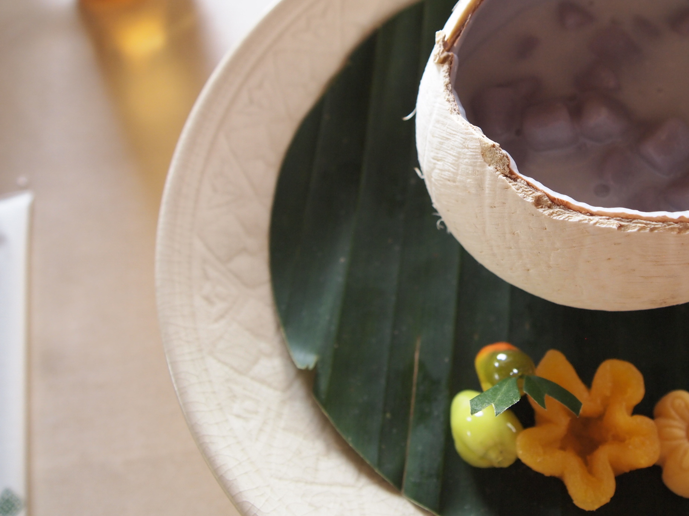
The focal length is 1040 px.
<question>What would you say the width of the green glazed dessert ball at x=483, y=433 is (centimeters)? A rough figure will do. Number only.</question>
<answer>2</answer>
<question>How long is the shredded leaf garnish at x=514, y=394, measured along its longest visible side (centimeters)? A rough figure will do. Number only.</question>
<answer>3</answer>
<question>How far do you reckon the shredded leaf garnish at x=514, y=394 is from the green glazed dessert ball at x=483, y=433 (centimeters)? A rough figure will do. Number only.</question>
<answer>3</answer>
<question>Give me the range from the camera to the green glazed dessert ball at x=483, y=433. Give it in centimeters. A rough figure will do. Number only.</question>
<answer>31</answer>
